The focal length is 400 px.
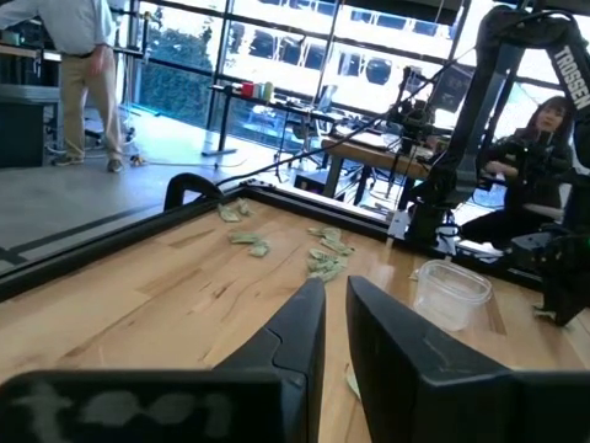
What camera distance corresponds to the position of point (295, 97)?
4006 mm

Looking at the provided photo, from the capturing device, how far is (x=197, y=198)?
71.0 centimetres

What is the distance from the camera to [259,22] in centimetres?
389.4

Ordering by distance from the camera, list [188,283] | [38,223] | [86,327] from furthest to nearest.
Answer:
[38,223] > [188,283] > [86,327]

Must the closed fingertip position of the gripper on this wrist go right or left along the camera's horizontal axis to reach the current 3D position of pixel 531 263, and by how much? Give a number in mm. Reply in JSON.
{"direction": "right", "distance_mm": 316}

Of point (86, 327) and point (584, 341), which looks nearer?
point (86, 327)

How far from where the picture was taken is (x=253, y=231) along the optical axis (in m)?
0.657

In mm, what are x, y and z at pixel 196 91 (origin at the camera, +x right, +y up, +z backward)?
(-1059, 1386, -4283)

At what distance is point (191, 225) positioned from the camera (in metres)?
0.627

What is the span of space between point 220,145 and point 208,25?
3.975 ft

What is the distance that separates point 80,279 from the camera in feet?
1.396

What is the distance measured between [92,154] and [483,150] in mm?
4070

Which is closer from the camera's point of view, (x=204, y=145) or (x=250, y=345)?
(x=250, y=345)

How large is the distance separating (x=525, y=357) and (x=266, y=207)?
19.94 inches

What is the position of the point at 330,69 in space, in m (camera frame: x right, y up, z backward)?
(0.338, 1.465, -3.847)

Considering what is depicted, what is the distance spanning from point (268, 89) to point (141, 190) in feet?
4.782

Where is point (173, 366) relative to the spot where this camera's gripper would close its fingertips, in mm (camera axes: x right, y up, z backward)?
(-115, -103, -229)

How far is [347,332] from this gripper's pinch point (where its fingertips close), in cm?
35.1

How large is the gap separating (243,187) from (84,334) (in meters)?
0.499

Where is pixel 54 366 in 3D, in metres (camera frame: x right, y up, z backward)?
(-0.188, -0.113, -0.311)

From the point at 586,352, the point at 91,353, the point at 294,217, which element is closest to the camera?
the point at 91,353

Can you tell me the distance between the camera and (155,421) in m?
0.036

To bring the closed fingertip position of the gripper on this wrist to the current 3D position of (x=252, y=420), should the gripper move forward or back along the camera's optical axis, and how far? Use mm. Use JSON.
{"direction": "back", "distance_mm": 73}

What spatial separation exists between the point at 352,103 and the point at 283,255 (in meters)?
3.540

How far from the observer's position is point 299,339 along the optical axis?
7.0 cm

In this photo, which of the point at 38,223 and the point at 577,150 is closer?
the point at 577,150

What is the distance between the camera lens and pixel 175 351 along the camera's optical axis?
356 mm
